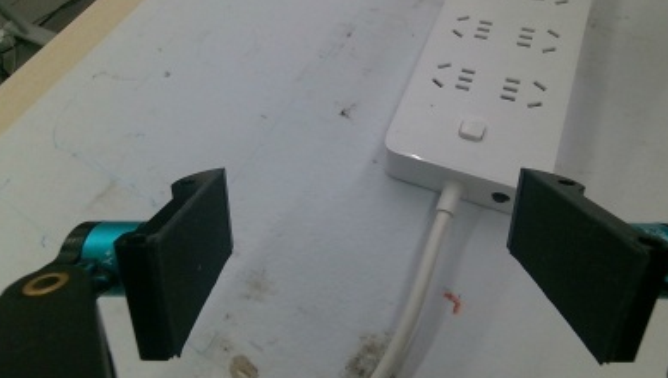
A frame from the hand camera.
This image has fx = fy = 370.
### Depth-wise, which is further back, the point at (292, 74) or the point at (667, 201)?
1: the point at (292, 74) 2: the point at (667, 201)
1

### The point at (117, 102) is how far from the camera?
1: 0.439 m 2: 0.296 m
2

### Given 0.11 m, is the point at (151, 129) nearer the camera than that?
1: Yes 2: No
2

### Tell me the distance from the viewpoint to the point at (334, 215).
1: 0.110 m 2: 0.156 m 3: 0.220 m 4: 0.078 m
3

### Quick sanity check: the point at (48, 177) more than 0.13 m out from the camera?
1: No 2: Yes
2

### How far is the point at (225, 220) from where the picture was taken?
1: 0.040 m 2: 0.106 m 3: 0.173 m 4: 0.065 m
2

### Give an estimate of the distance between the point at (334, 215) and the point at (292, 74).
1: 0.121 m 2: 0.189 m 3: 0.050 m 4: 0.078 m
1

